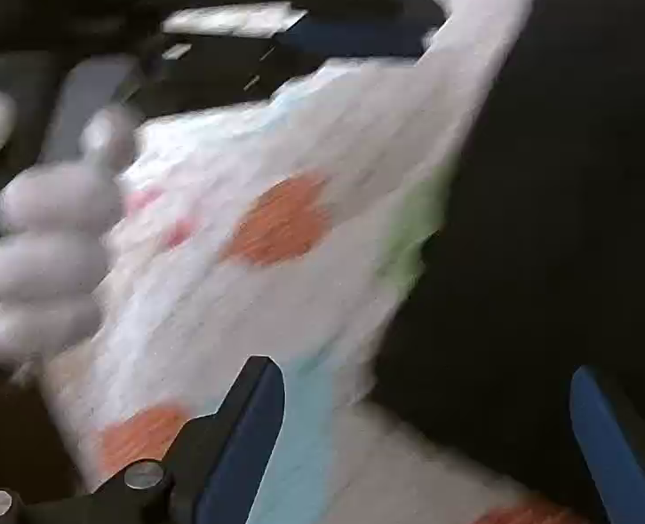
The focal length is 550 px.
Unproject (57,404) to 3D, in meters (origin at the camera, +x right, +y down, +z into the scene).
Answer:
(-0.145, 0.077, 0.264)

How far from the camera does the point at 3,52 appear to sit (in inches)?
5.29

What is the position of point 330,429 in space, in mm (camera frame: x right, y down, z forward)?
(1, 59, 188)

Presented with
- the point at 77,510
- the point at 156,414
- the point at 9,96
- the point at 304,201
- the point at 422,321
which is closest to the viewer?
the point at 77,510

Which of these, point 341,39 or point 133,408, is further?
point 133,408

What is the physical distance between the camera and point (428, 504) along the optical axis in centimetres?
15.6

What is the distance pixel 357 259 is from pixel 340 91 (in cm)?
12.9

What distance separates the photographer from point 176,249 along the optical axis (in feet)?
0.943

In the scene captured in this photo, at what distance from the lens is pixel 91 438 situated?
0.239 m

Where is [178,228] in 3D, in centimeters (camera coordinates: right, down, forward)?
(-8.1, -1.7, 29.8)

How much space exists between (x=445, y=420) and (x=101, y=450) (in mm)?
163

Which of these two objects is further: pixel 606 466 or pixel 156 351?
pixel 156 351

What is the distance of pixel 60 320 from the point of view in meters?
0.145

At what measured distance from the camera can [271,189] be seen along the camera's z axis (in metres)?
0.285

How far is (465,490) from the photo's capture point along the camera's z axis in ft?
0.500

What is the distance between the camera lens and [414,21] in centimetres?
18.3

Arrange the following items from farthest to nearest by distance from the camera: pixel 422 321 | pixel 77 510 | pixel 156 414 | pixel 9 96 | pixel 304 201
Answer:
pixel 304 201
pixel 156 414
pixel 422 321
pixel 9 96
pixel 77 510

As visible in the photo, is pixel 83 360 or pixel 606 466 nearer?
pixel 606 466

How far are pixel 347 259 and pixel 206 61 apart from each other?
10.0 centimetres

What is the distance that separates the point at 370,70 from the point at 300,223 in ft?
0.383

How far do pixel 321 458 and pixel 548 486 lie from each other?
0.258ft

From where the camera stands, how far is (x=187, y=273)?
27.2 cm

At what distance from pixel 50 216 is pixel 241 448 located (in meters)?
0.085
